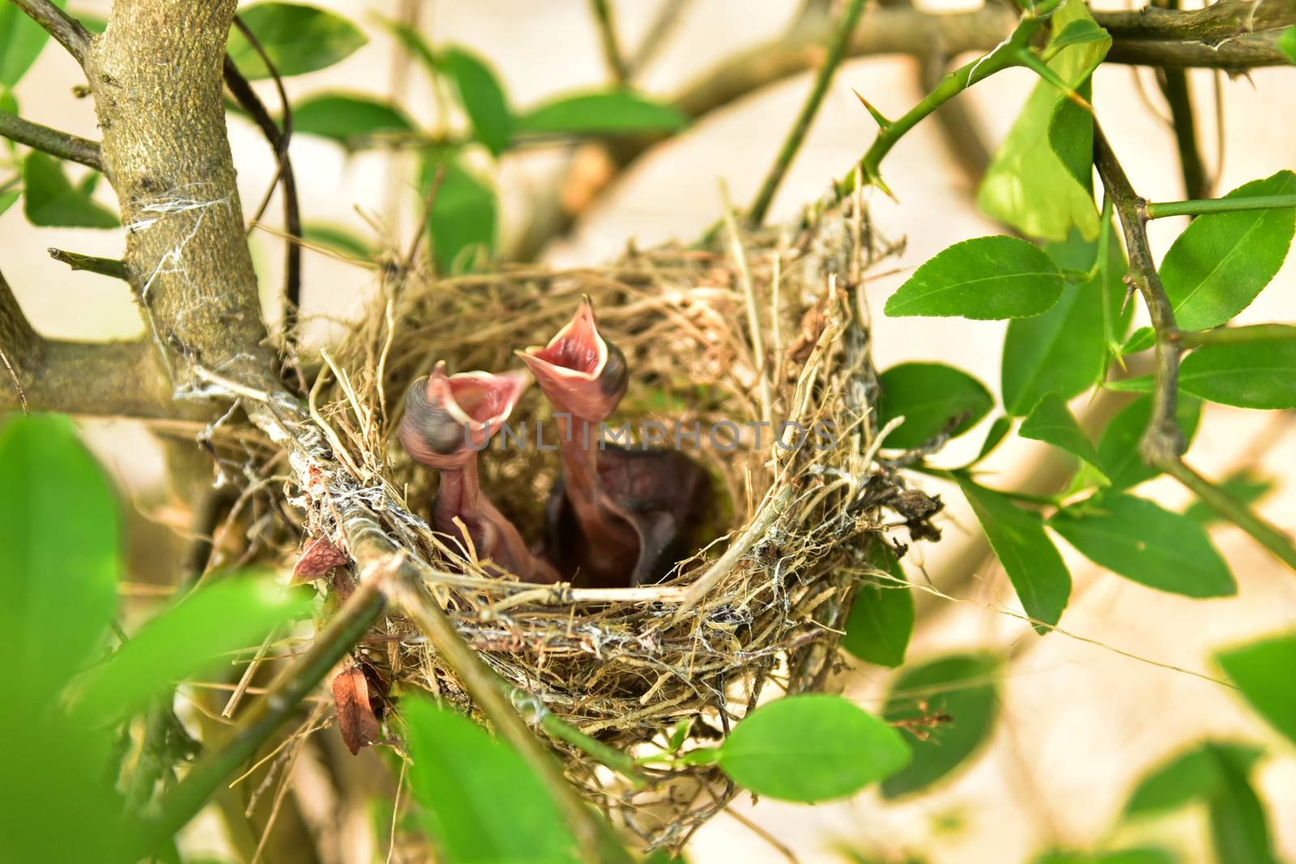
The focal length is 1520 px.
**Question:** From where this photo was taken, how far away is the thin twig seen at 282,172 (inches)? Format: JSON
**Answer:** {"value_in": 9.9}

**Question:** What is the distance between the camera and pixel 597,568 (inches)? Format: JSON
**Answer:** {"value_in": 12.4}

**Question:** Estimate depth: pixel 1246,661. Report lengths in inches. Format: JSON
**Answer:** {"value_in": 6.1}

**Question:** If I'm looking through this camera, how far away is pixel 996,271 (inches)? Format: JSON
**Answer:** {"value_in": 8.5}

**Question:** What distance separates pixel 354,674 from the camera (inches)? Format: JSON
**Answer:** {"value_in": 8.9}

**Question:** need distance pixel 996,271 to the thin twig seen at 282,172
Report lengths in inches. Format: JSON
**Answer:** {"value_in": 4.6}

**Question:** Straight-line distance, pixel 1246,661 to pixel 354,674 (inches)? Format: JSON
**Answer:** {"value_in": 5.0}

